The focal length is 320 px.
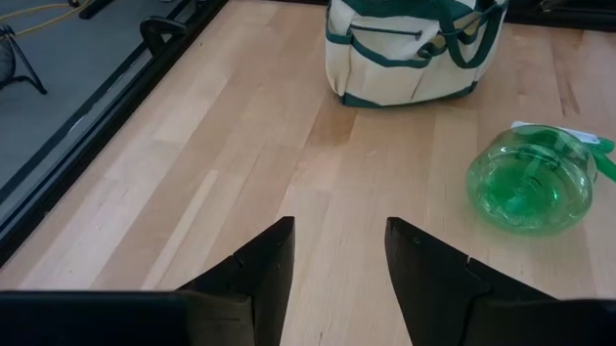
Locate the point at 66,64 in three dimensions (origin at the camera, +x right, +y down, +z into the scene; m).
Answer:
(-1.542, -0.698, 2.016)

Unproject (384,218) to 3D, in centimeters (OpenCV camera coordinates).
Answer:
(7.5, 4.4, 30.9)

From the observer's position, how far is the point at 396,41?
0.312 meters

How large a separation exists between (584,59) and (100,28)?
2728 millimetres

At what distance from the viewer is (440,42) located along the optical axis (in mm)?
304

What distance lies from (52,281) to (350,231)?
0.285 m

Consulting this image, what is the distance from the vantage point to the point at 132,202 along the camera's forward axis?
33.9cm

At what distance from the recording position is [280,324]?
81mm

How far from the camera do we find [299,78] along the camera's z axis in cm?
43.9

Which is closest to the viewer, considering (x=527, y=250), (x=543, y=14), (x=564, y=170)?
(x=564, y=170)

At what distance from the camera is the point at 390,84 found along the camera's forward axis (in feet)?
1.161

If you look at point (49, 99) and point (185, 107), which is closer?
point (185, 107)

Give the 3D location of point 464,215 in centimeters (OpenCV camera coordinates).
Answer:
(15.2, 4.1, 30.5)

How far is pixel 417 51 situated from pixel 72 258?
0.394m

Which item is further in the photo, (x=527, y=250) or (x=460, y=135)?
(x=460, y=135)

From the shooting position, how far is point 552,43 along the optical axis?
44.6 cm

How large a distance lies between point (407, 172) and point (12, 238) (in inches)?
15.98

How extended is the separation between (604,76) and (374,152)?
0.324m

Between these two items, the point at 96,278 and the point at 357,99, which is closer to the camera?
the point at 96,278

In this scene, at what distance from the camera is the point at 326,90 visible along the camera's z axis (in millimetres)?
421

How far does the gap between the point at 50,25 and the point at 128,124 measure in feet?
8.801

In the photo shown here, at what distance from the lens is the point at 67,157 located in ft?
1.186

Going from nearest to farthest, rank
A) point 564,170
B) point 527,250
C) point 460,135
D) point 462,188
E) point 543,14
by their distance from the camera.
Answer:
1. point 564,170
2. point 527,250
3. point 462,188
4. point 460,135
5. point 543,14
